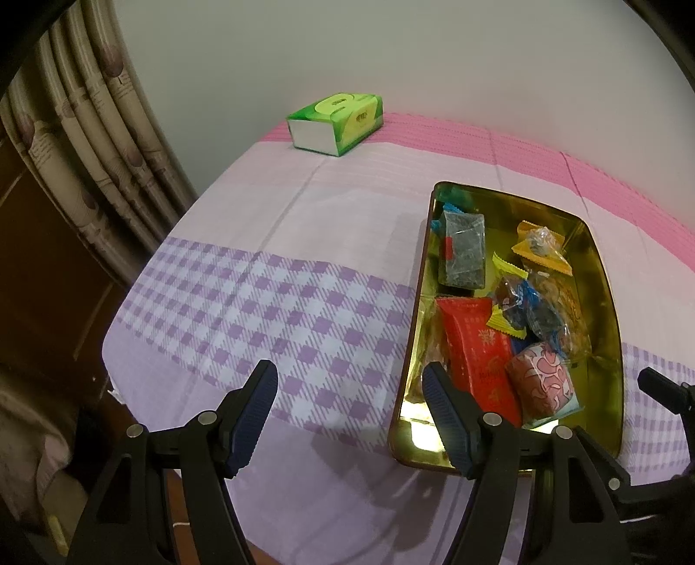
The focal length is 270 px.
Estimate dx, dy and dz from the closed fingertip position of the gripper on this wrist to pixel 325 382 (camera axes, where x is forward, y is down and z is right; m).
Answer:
(0.062, 0.031, -0.015)

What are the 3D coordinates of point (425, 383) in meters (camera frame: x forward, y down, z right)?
(0.111, 0.040, 0.035)

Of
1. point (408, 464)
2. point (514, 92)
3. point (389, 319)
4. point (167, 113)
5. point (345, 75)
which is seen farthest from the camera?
point (167, 113)

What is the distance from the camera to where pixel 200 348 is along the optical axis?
0.22m

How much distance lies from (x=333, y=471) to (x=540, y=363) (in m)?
0.16

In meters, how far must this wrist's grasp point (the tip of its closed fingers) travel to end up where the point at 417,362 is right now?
0.07

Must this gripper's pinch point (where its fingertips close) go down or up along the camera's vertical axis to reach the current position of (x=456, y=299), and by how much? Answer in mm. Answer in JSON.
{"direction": "up", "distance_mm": 30}

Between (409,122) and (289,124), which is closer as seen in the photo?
(289,124)

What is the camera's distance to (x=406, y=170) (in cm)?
32.6

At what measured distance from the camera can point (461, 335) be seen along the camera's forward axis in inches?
6.47

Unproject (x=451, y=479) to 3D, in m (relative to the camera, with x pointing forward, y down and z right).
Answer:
(0.143, 0.129, 0.073)

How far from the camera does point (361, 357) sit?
0.659 ft

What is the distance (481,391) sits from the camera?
0.15 meters

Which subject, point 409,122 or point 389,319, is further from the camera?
point 409,122

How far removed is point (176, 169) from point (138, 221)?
0.25 m

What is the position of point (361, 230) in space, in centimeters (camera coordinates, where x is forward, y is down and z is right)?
(27.1, -6.4, 1.5)

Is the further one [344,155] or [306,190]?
[344,155]

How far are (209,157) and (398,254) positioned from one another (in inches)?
31.18

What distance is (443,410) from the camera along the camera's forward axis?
8.9 cm

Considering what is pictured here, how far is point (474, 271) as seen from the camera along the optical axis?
0.654 feet

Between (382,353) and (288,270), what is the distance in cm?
11.9

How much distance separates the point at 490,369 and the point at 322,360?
0.12 m

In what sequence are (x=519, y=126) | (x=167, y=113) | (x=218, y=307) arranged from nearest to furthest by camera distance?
(x=218, y=307) → (x=519, y=126) → (x=167, y=113)

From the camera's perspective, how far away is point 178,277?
27.3 centimetres

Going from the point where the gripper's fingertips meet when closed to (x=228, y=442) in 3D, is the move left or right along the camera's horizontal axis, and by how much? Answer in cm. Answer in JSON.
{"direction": "left", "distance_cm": 3.5}

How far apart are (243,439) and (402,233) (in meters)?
0.24

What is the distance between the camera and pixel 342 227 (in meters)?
0.28
